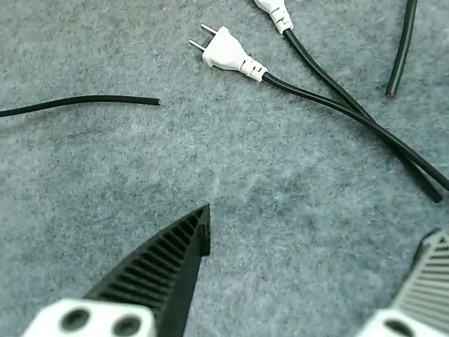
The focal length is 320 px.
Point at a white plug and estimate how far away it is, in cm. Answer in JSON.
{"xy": [225, 53], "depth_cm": 19.0}
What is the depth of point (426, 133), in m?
0.169
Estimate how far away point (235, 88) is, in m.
0.197
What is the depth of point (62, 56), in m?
0.230
